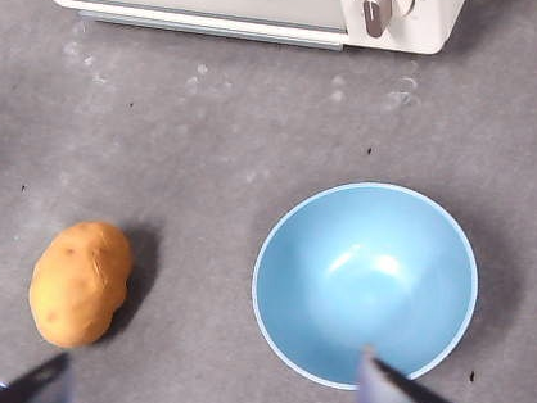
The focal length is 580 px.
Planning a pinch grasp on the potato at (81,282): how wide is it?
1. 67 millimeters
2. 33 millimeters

1

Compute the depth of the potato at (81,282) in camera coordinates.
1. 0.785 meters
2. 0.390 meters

2

